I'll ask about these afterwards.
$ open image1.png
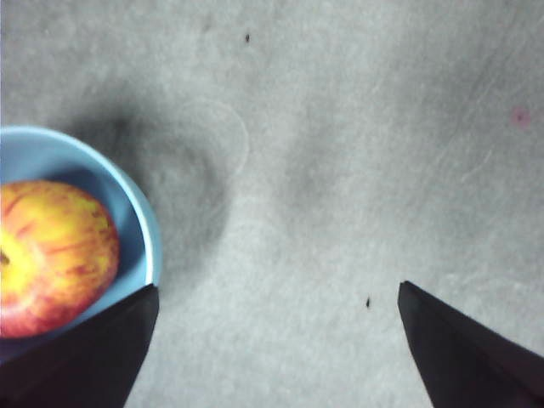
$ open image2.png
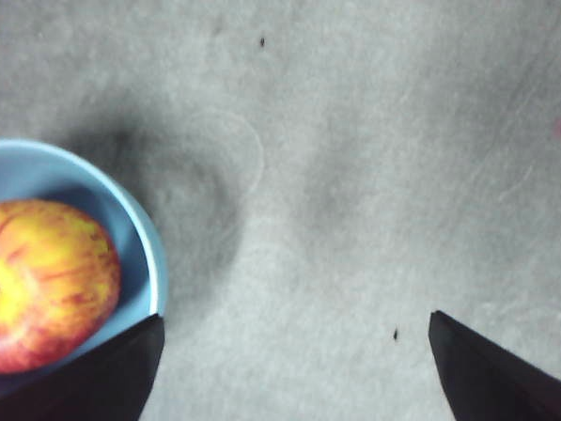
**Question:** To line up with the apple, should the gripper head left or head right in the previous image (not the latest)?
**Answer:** left

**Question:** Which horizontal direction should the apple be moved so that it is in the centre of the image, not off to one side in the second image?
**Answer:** right

